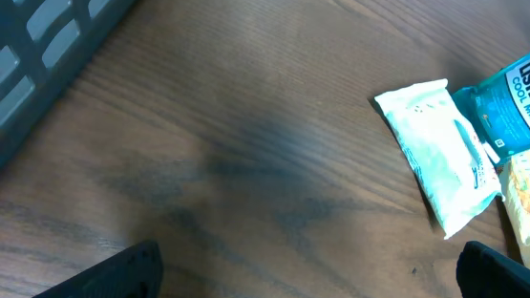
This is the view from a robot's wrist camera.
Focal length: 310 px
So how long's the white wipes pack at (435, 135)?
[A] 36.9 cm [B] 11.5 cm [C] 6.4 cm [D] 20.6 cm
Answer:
[B]
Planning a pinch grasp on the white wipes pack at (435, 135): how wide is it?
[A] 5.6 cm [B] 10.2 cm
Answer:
[A]
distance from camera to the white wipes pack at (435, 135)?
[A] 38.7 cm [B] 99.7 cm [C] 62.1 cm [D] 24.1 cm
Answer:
[D]
